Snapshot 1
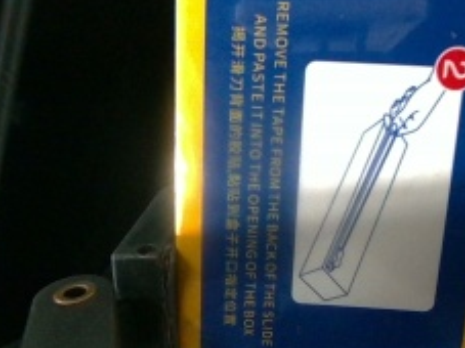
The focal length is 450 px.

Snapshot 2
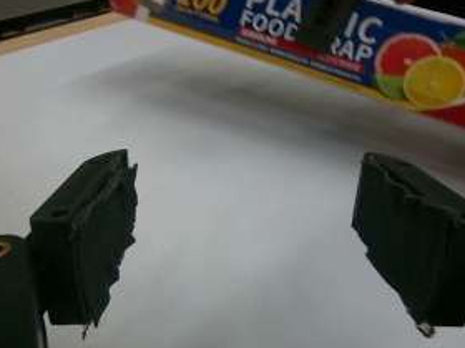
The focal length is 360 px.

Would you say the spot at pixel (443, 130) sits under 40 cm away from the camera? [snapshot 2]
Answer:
Yes.
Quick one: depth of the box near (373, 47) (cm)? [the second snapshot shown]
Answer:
23.5 cm.
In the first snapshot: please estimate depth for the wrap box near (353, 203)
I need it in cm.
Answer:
7.5 cm.
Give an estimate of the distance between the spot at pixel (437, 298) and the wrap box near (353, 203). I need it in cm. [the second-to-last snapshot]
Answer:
2.3 cm.
